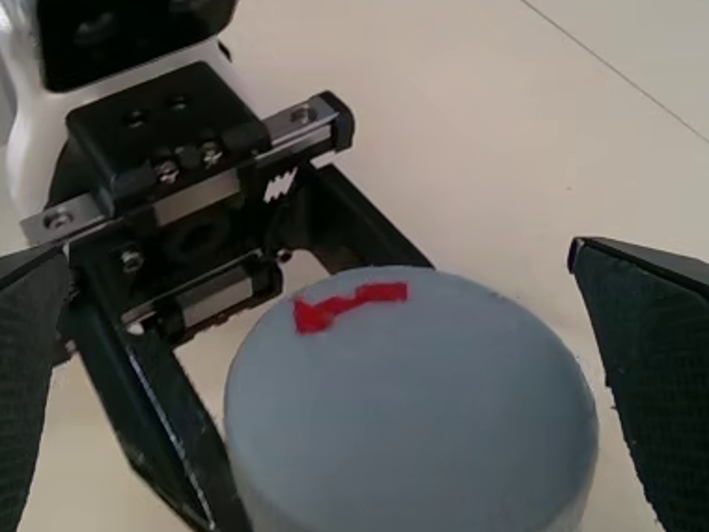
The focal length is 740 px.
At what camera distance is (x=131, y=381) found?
0.434ft

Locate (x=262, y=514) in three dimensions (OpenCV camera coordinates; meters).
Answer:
(-0.011, 0.029, 0.087)

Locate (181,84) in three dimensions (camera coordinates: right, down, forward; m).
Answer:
(-0.038, -0.040, 0.156)

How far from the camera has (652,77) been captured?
0.44 metres

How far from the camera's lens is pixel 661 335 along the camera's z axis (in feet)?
0.28

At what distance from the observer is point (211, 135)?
0.485ft

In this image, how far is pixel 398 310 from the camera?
0.337 ft

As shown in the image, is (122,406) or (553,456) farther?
(122,406)

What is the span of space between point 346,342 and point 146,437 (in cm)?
4.7

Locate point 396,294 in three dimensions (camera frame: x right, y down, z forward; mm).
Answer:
(6, 4, 105)

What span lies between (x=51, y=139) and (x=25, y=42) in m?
0.03

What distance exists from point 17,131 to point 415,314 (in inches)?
4.08

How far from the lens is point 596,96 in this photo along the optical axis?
430 mm

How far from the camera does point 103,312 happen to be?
0.14 meters

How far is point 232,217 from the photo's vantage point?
6.13 inches

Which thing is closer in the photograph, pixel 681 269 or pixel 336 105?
pixel 681 269

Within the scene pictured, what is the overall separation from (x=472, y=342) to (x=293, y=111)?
0.264 feet

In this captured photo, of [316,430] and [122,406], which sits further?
[122,406]

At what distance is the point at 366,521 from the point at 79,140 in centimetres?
9.9

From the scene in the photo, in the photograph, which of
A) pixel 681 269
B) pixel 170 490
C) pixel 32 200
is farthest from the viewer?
pixel 32 200

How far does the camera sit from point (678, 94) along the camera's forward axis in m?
0.43

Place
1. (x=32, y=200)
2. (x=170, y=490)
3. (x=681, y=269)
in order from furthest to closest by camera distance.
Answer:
(x=32, y=200) > (x=170, y=490) > (x=681, y=269)
